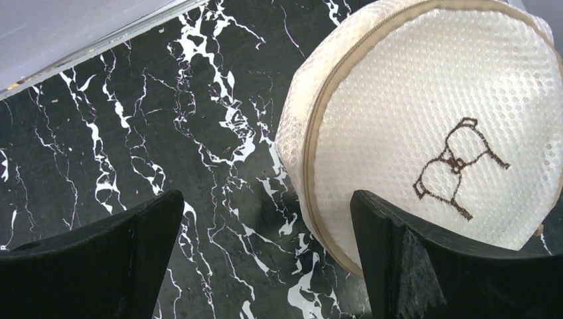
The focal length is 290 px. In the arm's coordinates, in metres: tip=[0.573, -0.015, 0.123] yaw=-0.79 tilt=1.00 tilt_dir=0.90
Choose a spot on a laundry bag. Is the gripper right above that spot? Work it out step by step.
Laundry bag: at (421, 122)
Where the gripper would land: (290, 195)
Gap right in the image ≈ 0.083 m
Gap up in the image ≈ 0.039 m
Image right, in the arm's axes = (cos(yaw), sin(yaw)) = (cos(-0.79), sin(-0.79)) = (0.704, -0.710)
Image up, in the arm's axes = (-sin(yaw), cos(yaw)) = (0.710, 0.704)
Move = gap right × image right + gap up × image up = 0.083 × (0.704, -0.710) + 0.039 × (0.710, 0.704) = (0.086, -0.031) m
Goal = tip + move = (0.573, -0.015) + (0.086, -0.031) = (0.659, -0.046) m
Length of the move = √(0.086² + (-0.031)²) = 0.091 m
Lined up (within 0.02 m)? 0.091 ≥ 0.02, so no
